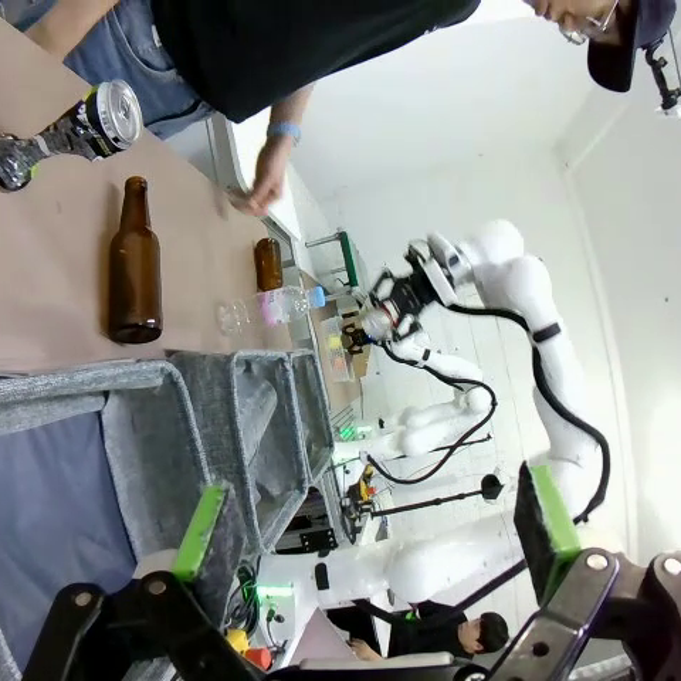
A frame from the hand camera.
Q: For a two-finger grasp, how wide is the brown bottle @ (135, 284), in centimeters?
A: Approximately 5.3 cm
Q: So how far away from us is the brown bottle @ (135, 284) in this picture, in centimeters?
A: Approximately 49.7 cm
